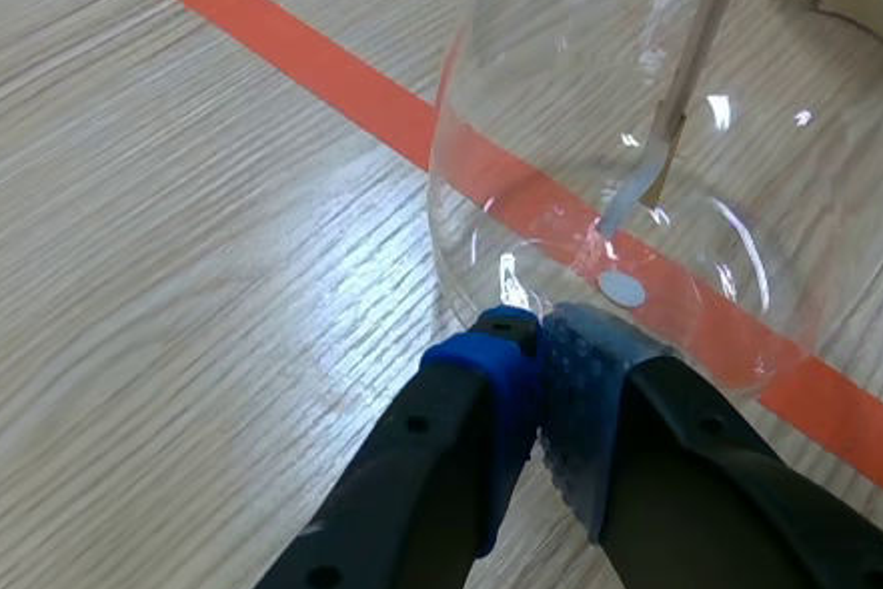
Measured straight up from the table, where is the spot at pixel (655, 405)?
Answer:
It's 7.4 cm up.
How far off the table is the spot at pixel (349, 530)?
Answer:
It's 8.5 cm up.
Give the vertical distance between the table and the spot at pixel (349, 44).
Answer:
Its height is 0.0 cm.
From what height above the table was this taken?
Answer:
The camera is at 15.9 cm.
